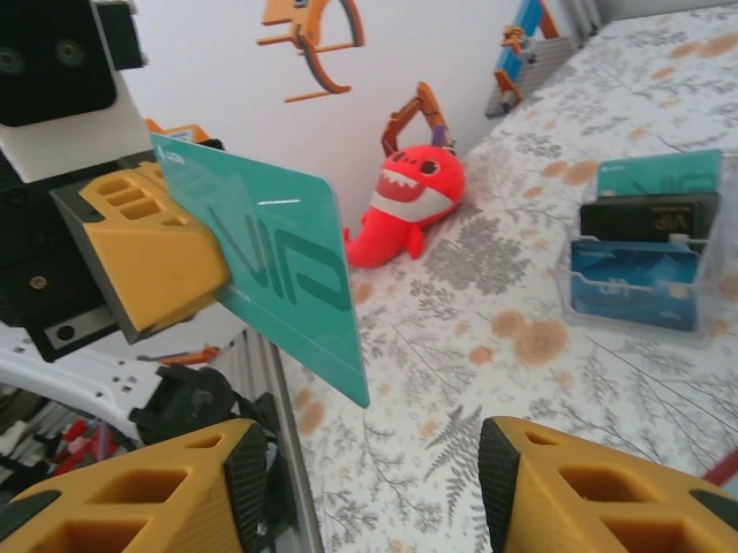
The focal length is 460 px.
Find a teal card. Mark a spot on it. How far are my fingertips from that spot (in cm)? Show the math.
Where the fingertips would meet: pixel (373, 441), depth ≈ 9.4 cm
Teal card: pixel (690, 172), depth ≈ 32.3 cm
Ahead = object depth - fingertip depth = 32.3 - 9.4 = 22.9 cm
Right of the fingertips ≈ 22.9 cm
Down from the fingertips ≈ -10.8 cm
Distance = sqrt(ahead^2 + right^2 + down^2) = sqrt(22.9^2 + 22.9^2 + (-10.8)^2) = 34.1 cm
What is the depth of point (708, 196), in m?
0.302
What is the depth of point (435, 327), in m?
0.482
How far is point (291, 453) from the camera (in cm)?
48.8
